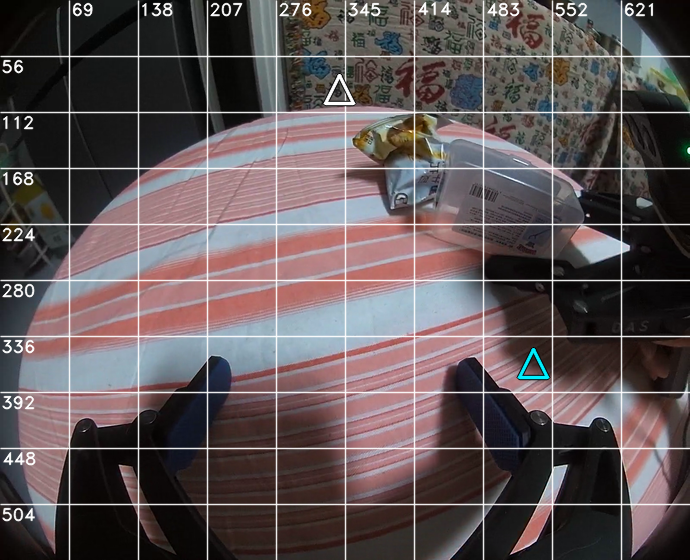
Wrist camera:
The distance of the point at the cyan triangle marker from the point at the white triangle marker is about 61.7 cm.
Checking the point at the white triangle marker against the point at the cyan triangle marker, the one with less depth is the point at the cyan triangle marker.
